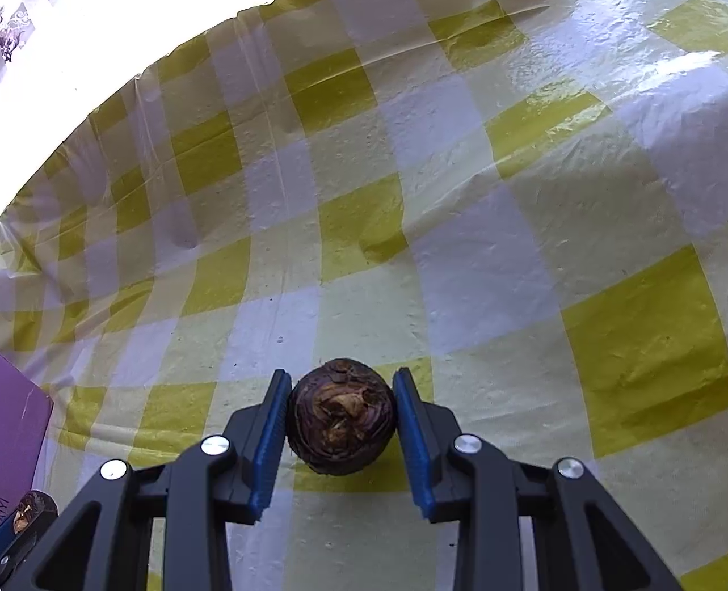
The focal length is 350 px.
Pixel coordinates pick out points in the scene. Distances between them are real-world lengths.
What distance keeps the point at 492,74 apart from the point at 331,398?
7.96 inches

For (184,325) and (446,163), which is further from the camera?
(184,325)

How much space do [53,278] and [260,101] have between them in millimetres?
339

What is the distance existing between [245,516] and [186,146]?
0.924ft

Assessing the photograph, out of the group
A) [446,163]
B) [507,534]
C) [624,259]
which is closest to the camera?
[507,534]

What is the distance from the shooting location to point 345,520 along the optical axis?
109 mm

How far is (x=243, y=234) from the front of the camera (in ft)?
0.808

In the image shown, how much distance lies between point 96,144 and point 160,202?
0.420ft

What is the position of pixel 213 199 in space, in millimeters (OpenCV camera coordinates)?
(-119, -77, 253)

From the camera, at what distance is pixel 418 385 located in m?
0.139

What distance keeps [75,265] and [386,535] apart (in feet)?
1.340

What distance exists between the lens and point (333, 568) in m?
0.097

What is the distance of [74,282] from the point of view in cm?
29.8

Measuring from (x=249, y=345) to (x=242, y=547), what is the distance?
109mm

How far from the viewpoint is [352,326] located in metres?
0.172

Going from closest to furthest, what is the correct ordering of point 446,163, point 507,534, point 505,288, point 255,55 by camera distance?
point 507,534, point 505,288, point 446,163, point 255,55

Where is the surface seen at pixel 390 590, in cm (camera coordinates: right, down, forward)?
(1.1, 10.0, 8.7)

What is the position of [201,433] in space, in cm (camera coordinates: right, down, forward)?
(-8.2, 7.1, 15.4)

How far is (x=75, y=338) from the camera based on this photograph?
26.9 centimetres

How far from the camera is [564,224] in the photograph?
0.377 feet

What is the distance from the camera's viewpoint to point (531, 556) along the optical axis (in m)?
0.088

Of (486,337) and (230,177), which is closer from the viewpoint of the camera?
(486,337)

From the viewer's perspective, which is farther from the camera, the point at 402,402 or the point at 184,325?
the point at 184,325
